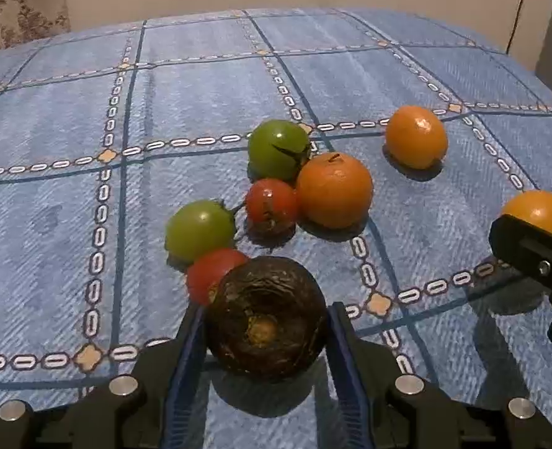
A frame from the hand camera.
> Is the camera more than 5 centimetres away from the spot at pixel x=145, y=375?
yes
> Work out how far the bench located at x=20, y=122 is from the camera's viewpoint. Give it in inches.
9.2 inches
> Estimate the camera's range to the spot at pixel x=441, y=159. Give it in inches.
8.9 inches
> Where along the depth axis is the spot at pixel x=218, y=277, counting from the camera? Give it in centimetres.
14.1 centimetres
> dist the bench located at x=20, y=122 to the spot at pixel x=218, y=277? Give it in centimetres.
21.7 centimetres
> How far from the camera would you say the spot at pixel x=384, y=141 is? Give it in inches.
9.4 inches
